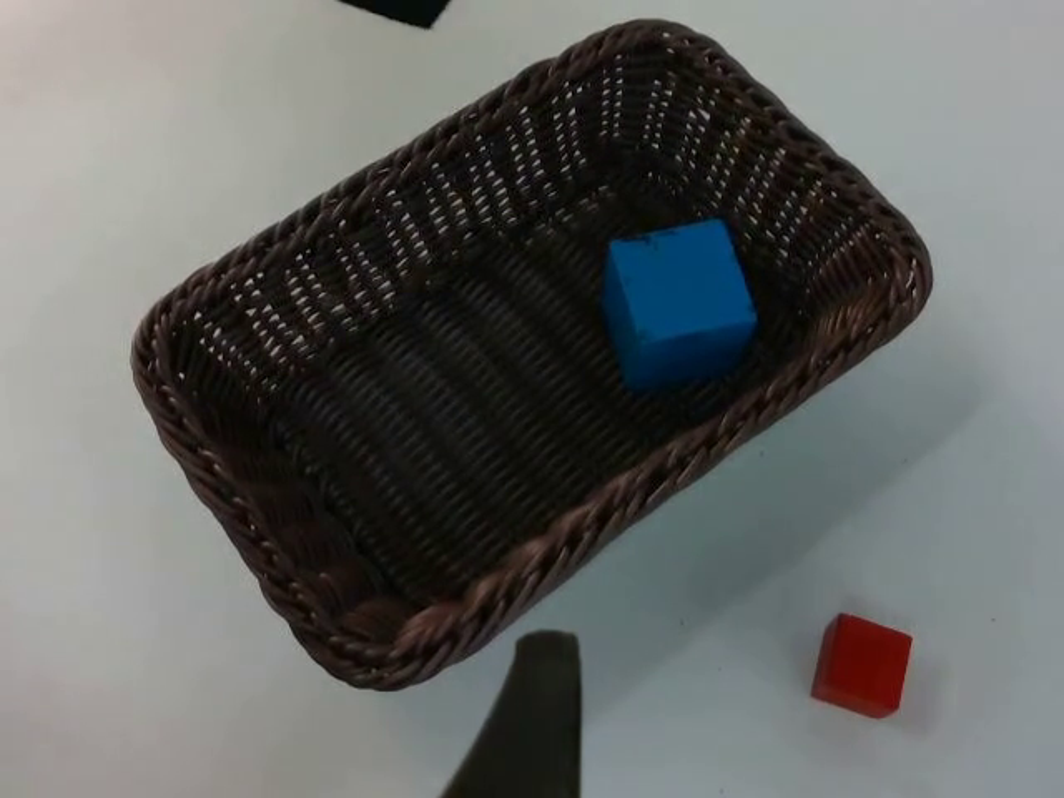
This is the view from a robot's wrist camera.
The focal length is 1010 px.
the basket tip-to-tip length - 29.1cm
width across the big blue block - 6.4cm
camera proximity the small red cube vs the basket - the small red cube
